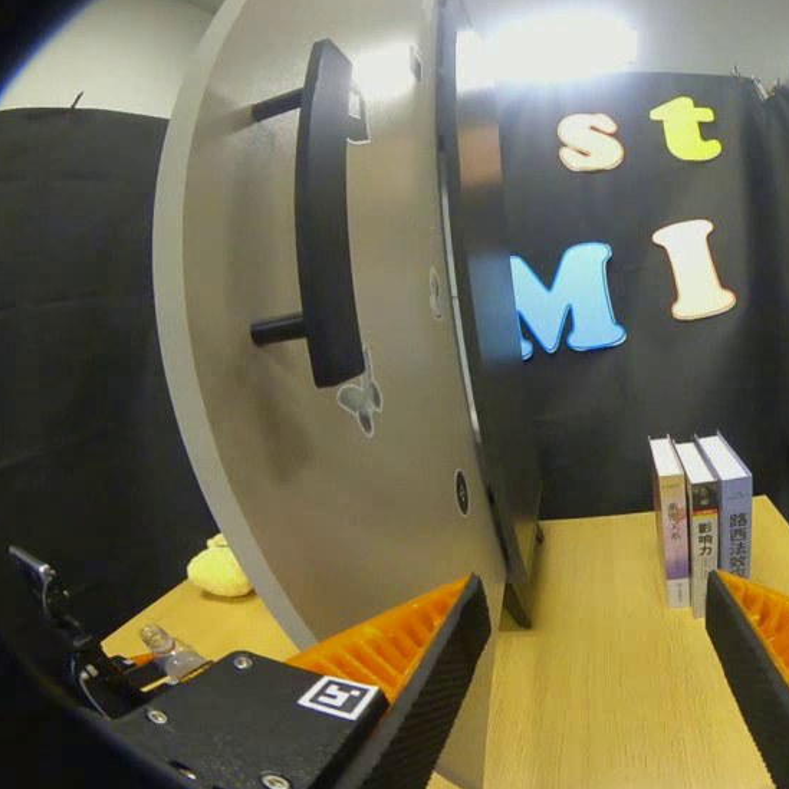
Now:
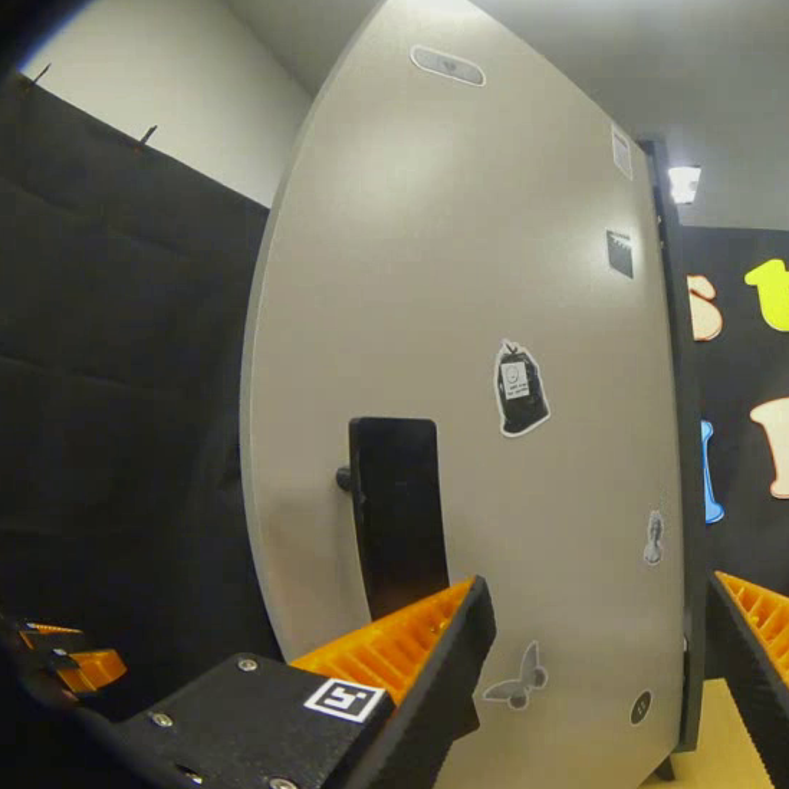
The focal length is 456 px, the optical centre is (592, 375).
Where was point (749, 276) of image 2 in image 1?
[654, 112]
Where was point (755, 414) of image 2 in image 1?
[657, 237]
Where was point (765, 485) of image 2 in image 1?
[666, 305]
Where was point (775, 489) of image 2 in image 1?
[676, 310]
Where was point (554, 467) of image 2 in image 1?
hidden
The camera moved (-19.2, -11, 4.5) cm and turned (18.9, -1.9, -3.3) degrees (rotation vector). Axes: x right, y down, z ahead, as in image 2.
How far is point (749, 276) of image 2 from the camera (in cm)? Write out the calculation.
In image 1: (654, 112)
Lens distortion: too large to triangulate
Depth ~ 120.3 cm
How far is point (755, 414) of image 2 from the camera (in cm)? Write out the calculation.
In image 1: (657, 237)
Lens distortion: too large to triangulate
Depth ~ 103.1 cm
